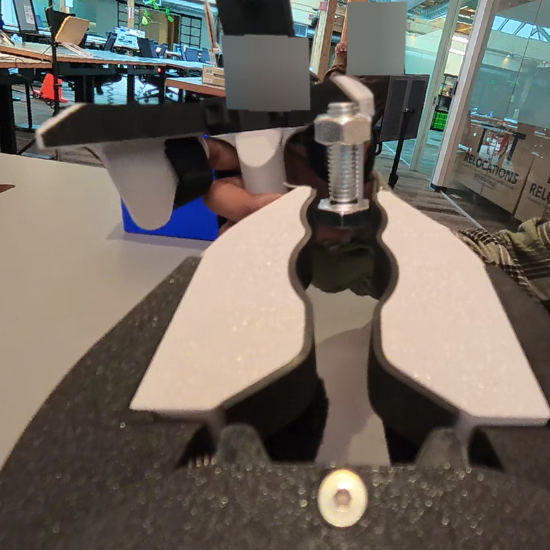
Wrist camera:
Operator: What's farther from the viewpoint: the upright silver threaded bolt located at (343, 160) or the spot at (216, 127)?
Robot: The spot at (216, 127).
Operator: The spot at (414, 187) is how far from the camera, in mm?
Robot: 4044 millimetres.
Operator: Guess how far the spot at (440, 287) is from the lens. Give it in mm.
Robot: 83 millimetres.
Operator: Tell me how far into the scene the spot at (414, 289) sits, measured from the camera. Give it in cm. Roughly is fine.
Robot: 8 centimetres.
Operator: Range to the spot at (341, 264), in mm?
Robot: 274 millimetres.
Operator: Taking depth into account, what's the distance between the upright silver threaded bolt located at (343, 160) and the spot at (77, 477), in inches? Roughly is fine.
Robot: 4 inches.
